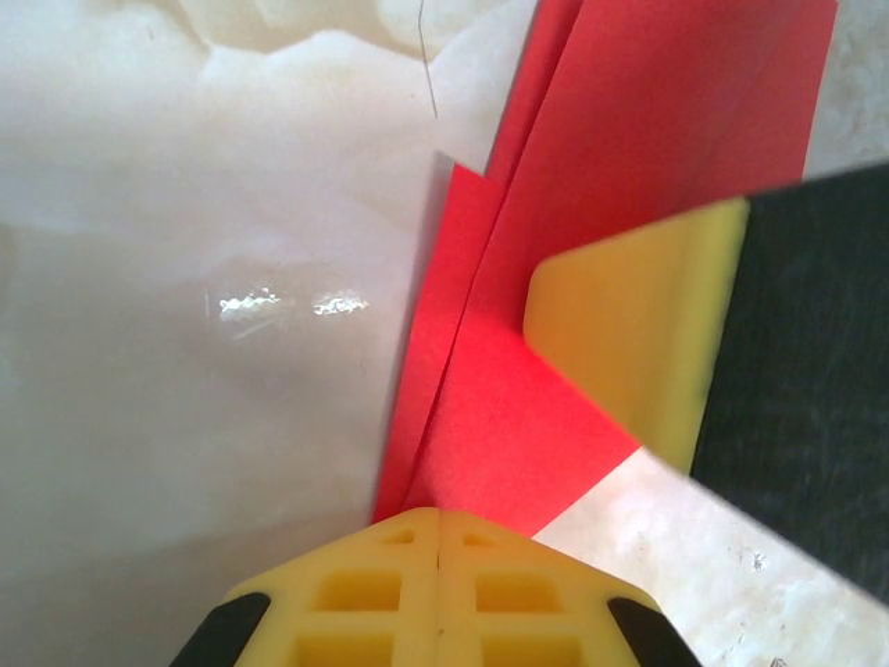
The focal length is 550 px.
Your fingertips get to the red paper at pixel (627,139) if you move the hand 4cm to the right, 6cm up and 5cm forward.
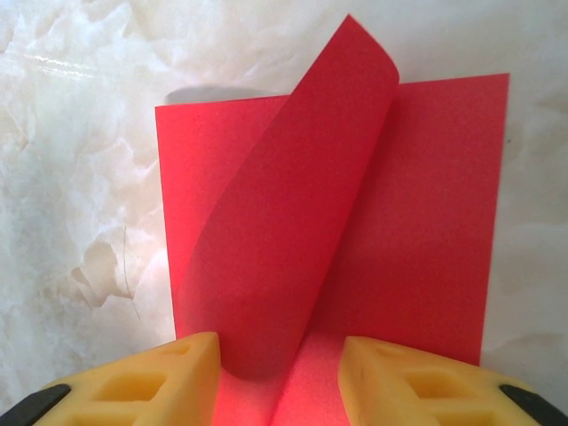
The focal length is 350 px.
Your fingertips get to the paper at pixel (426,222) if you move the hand 3cm to the right, 4cm up and 0cm back.
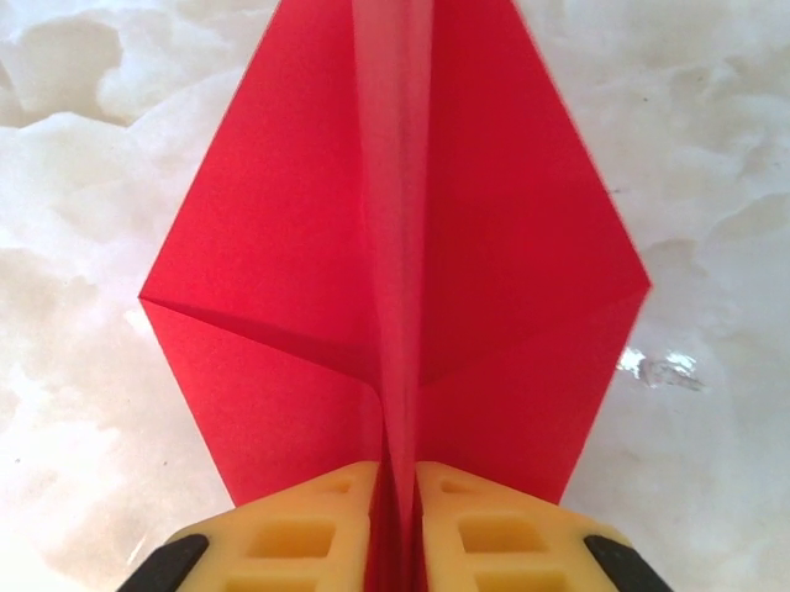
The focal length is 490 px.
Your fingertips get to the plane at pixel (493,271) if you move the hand 2cm to the right, 3cm up and 3cm forward.
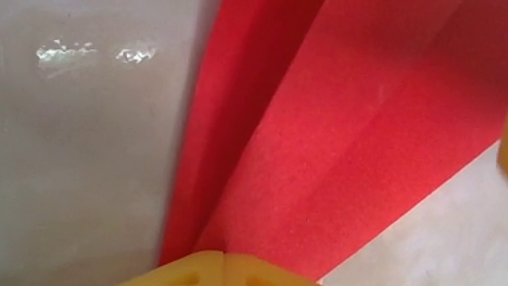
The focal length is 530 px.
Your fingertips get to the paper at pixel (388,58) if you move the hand 3cm to the right, 3cm up and 3cm forward.
